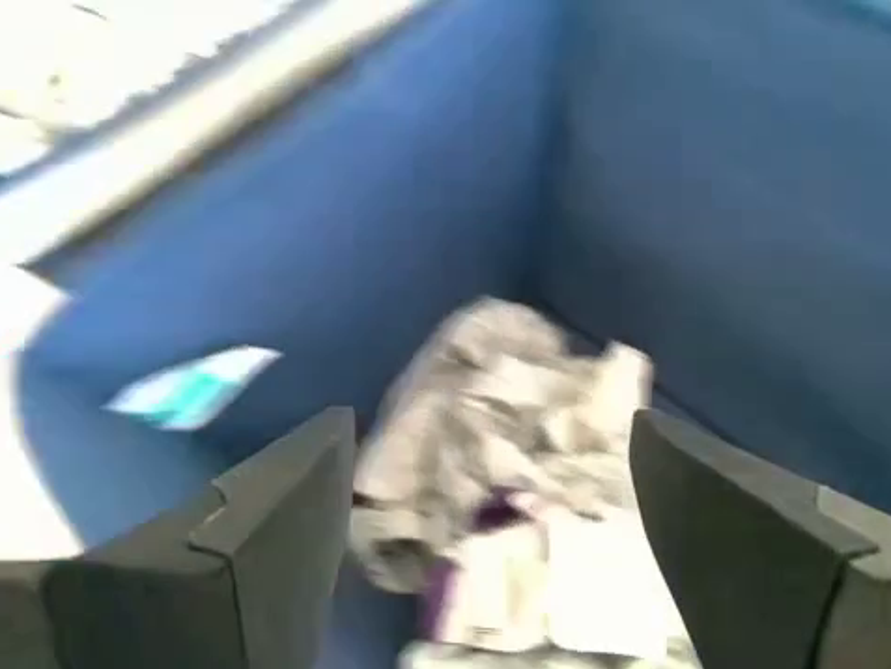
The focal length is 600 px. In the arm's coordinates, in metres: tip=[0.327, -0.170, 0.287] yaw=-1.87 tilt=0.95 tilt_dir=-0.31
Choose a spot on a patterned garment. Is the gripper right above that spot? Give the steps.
Patterned garment: pixel (51, 62)
Going straight down, the gripper lands at: (462, 605)
Offset right in the picture ≈ -0.222 m
Offset up in the picture ≈ 0.259 m
Picture right, in the arm's axes = (cos(yaw), sin(yaw)) = (cos(-1.87), sin(-1.87)) = (-0.295, -0.956)
Picture up, in the arm's axes = (-sin(yaw), cos(yaw)) = (0.956, -0.295)
Move = offset right × picture right + offset up × picture up = -0.222 × (-0.295, -0.956) + 0.259 × (0.956, -0.295) = (0.313, 0.136) m
Target = tip + move = (0.327, -0.170) + (0.313, 0.136) = (0.640, -0.034) m
Distance to move = √(0.313² + 0.136²) = 0.341 m
Lined up (within 0.02 m)? 0.341 ≥ 0.02, so no
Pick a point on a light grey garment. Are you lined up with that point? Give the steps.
Light grey garment: pixel (507, 412)
Going straight down, the gripper lands at: (462, 605)
Offset right in the picture ≈ 0.029 m
Offset up in the picture ≈ 0.112 m
Picture right, in the arm's axes = (cos(yaw), sin(yaw)) = (cos(-1.87), sin(-1.87)) = (-0.295, -0.956)
Picture up, in the arm's axes = (-sin(yaw), cos(yaw)) = (0.956, -0.295)
Move = offset right × picture right + offset up × picture up = 0.029 × (-0.295, -0.956) + 0.112 × (0.956, -0.295) = (0.099, -0.061) m
Target = tip + move = (0.327, -0.170) + (0.099, -0.061) = (0.426, -0.231) m
Distance to move = √(0.099² + (-0.061)²) = 0.116 m
Lined up (within 0.02 m)? 0.116 ≥ 0.02, so no
